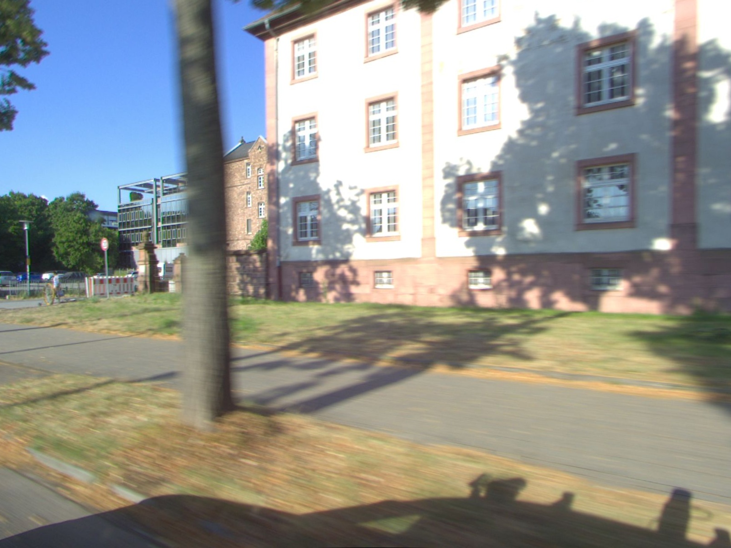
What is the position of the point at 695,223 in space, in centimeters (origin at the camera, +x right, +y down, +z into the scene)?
(875, -128, 1178)

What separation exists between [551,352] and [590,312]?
737 centimetres

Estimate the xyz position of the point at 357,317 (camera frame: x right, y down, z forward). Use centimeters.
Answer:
(-18, 103, 1092)

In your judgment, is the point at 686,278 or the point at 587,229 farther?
the point at 587,229

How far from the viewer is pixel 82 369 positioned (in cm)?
676

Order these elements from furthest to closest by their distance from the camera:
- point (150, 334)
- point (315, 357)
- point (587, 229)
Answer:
point (587, 229) > point (150, 334) > point (315, 357)

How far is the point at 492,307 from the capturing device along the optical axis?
14.7 meters

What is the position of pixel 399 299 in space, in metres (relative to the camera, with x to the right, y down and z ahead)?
(1.24, 0.92, 16.58)

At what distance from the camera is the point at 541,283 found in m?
13.9

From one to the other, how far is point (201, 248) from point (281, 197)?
652 inches

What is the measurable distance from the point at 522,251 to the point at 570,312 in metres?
2.84

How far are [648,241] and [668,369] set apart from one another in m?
8.22

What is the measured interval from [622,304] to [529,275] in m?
2.69

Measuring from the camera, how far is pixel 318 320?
34.6 feet

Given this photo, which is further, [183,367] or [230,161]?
[183,367]

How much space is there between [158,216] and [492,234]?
3003 inches

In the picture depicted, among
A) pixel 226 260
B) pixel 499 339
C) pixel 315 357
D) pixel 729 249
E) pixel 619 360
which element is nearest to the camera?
pixel 226 260

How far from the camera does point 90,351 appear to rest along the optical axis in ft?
26.7

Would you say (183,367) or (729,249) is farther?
(729,249)

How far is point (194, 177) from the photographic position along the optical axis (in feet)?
12.2

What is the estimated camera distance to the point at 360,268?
17.5 meters

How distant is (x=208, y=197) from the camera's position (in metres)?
3.71

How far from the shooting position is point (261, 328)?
32.2ft
